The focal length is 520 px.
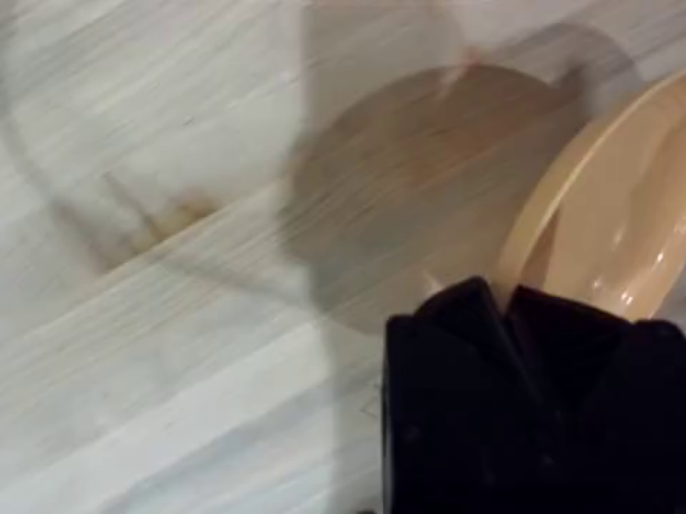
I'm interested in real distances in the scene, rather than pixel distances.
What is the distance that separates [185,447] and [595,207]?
0.299 meters

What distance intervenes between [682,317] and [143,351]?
0.390 metres

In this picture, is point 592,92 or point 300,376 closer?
point 592,92

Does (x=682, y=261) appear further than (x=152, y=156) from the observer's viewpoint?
No

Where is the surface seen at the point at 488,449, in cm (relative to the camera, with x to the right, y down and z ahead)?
(3.1, 4.1, 10.9)

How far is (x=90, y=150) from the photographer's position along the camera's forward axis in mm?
277

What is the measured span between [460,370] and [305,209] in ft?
0.604

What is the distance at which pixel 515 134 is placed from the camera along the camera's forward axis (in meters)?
0.306

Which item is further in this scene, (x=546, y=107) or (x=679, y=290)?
(x=679, y=290)

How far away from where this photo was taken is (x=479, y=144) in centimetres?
30.6

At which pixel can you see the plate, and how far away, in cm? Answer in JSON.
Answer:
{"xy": [635, 200], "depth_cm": 22.2}

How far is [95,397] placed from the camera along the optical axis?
0.334m

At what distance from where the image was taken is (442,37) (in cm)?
27.8

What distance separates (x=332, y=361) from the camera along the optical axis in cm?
35.1

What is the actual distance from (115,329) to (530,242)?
0.248m

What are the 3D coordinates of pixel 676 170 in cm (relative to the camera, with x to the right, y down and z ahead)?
(14.6, -3.8, 22.0)

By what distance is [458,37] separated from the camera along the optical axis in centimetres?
27.9

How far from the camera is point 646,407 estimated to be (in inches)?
4.81
